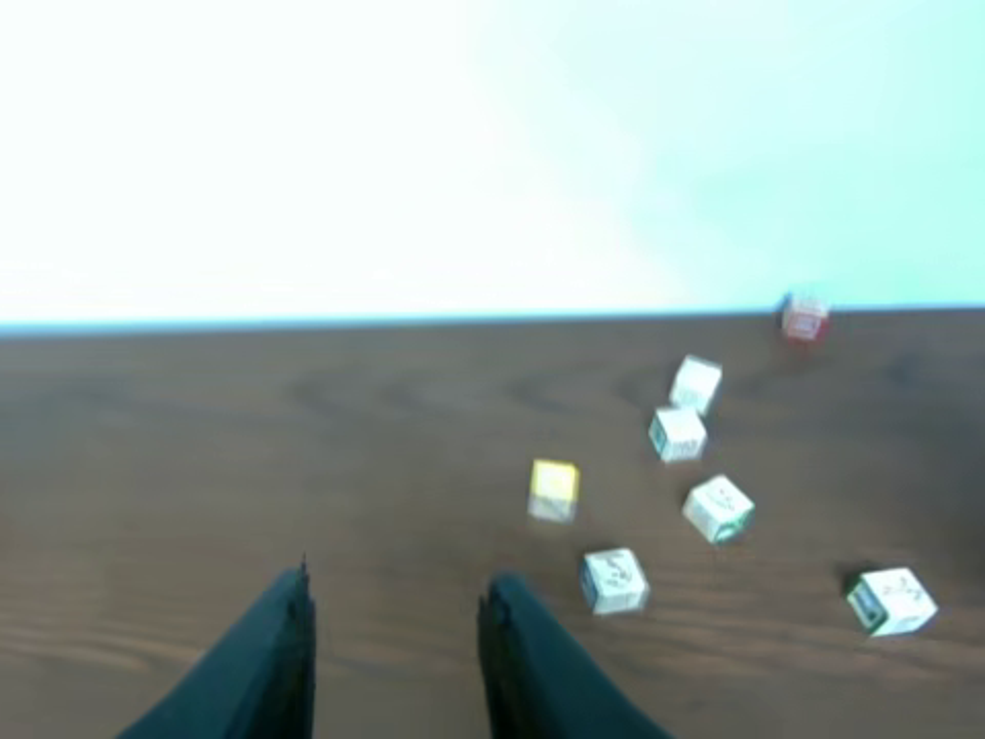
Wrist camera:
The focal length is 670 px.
1. With the gripper opened to 2 cm, will the whitish block near <889, 598> fit between the fingers?
A) Yes
B) No
B) No
2. What is the direct line distance between the red-edged block near <807, 310> and the whitish block near <889, 598>?
A) 28.7 cm
B) 55.4 cm
A) 28.7 cm
3. how far away is the whitish block near <889, 598> from the camera in this shot
A) 19.5 cm
B) 41.0 cm
B) 41.0 cm
